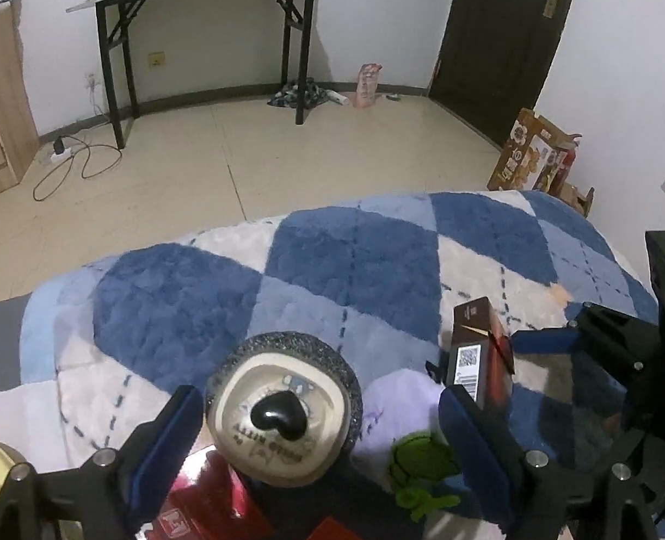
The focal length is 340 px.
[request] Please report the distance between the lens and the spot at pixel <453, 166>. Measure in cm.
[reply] ~143.9 centimetres
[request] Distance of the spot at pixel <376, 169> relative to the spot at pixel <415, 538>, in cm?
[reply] ~127.4 centimetres
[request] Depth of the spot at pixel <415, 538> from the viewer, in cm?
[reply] ~13.1 centimetres
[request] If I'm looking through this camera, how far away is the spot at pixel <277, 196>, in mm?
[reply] ~1072 millimetres
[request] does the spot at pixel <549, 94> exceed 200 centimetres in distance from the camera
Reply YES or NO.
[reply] NO
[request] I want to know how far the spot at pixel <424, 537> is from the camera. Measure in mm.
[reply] ~132 millimetres
